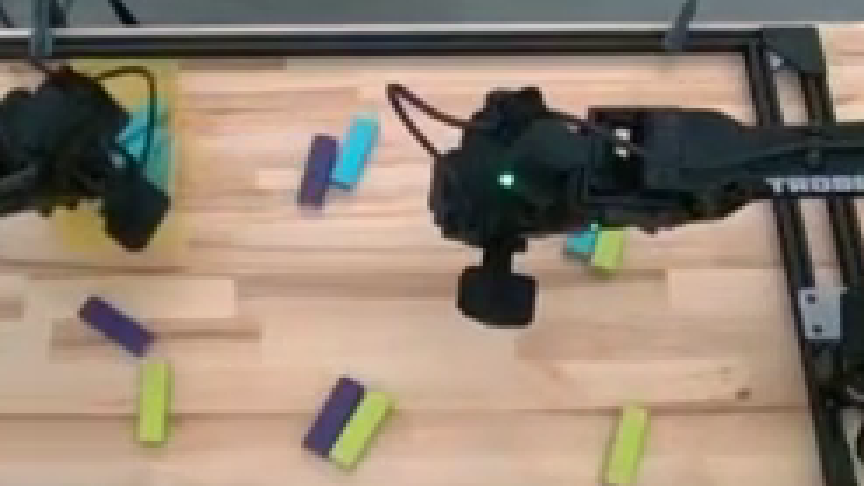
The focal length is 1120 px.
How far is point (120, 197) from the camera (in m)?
1.00
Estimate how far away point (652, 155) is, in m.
0.74
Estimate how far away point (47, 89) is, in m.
0.87
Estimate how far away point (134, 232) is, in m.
1.00
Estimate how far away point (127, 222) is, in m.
1.00
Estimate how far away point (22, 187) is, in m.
0.88
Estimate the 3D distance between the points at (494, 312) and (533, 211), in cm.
9.0
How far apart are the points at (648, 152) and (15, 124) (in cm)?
48.9
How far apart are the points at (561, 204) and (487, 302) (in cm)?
10.4
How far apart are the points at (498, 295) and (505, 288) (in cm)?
0.9
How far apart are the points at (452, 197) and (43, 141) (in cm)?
33.0
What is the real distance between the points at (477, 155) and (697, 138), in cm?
14.7
